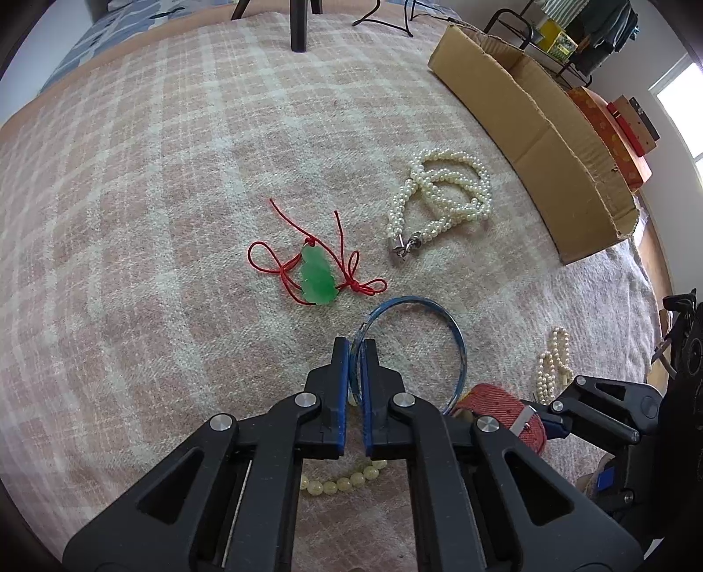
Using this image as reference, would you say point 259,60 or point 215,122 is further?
point 259,60

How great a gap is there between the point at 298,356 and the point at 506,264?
14.6cm

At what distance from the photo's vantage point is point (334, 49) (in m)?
0.200

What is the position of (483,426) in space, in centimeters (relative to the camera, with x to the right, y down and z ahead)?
(3.7, 4.2, 6.2)

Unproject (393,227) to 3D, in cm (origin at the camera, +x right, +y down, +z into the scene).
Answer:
(2.2, -2.7, 14.2)

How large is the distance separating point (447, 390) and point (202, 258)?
0.147 m

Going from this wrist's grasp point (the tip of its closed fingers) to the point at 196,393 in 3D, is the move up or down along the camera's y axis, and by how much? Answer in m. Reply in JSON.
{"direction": "down", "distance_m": 0.020}

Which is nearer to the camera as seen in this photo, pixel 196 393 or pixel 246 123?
pixel 196 393

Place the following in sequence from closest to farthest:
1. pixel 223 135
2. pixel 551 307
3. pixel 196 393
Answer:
pixel 196 393, pixel 223 135, pixel 551 307

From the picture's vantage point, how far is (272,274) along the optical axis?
128 millimetres

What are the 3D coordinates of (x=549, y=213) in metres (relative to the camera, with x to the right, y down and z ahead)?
(0.166, -0.054, 0.180)

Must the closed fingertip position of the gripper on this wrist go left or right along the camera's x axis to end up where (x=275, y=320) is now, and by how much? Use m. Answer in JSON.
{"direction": "left", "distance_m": 0.036}

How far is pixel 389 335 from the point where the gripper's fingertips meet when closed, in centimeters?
2.0

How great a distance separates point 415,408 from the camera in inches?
2.86

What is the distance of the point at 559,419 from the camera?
9.7 cm

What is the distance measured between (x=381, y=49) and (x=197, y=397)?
342 mm

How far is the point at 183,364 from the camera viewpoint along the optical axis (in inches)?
4.17

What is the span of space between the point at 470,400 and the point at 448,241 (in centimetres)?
9.3

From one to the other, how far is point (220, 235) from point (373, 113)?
141 millimetres

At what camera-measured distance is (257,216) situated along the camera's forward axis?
0.441ft

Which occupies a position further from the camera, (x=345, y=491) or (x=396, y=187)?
(x=396, y=187)

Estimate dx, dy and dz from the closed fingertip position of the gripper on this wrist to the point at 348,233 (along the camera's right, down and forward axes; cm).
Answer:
(-0.2, -5.8, 1.3)

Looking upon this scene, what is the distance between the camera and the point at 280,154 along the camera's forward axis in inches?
5.86

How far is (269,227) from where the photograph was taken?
135 millimetres

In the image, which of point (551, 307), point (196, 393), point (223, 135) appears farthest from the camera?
point (551, 307)

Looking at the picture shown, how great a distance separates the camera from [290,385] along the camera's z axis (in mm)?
117

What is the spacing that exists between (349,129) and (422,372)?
15.9 centimetres
